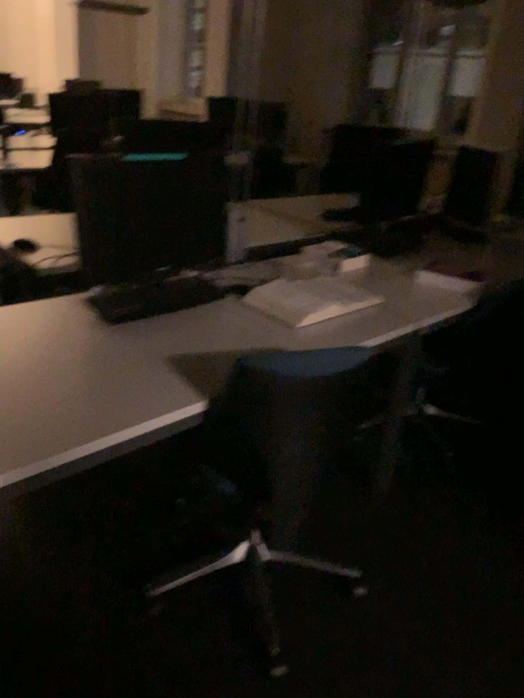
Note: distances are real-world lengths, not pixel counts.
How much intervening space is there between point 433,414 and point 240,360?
1645mm

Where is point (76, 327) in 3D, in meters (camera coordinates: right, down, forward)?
(-0.51, -0.04, 1.61)

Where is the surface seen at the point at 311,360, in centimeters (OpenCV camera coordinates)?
(11, 4, 128)

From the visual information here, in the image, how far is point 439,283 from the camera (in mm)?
2176

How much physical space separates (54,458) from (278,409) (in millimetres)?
494

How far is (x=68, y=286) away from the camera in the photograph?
2207 mm

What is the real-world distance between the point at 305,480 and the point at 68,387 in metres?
0.61

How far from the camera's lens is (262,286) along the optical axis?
199 centimetres

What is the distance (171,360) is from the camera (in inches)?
58.2

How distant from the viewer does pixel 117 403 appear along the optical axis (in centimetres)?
128

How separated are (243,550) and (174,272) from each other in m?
0.90

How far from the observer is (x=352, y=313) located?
5.98 feet

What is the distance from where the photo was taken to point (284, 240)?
232cm

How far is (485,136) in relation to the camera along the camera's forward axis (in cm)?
287

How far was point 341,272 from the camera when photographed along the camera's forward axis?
2150 millimetres

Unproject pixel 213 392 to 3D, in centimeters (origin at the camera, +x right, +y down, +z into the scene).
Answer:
(-11, 12, 137)
